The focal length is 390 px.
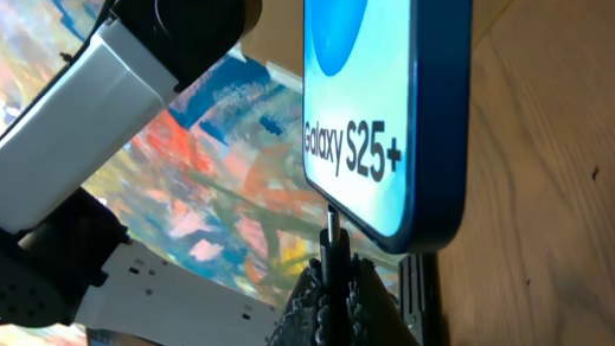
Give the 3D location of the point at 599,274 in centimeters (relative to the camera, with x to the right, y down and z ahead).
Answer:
(23.4, 8.1, 29.8)

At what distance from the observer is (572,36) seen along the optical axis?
0.440 m

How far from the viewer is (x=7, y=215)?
28.3 centimetres

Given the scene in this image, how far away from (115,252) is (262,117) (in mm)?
623

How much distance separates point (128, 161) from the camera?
1109mm

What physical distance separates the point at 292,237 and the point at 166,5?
1.048 metres

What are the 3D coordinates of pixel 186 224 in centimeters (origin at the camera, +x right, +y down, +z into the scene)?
(-38.4, 16.3, 125.9)

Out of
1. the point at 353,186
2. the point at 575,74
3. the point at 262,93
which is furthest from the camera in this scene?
the point at 262,93

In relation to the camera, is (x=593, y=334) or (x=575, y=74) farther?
(x=575, y=74)

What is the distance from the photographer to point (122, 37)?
21.8cm

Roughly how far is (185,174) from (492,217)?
0.866 m

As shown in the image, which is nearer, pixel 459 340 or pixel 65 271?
pixel 65 271

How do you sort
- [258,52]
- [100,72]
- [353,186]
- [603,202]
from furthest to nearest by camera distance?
[258,52], [603,202], [100,72], [353,186]

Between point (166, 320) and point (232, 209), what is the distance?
0.844 m

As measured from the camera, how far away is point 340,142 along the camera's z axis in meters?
0.082

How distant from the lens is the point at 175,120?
97.7 cm

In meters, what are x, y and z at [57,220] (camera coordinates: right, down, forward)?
(-0.201, 0.038, 0.321)

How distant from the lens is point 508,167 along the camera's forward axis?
1.504 feet

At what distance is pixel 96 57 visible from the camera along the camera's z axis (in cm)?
22.2

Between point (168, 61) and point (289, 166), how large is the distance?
79.4 cm

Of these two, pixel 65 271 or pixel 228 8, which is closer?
pixel 228 8

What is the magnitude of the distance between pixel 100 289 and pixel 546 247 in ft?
1.299

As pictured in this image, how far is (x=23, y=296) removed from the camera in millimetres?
295
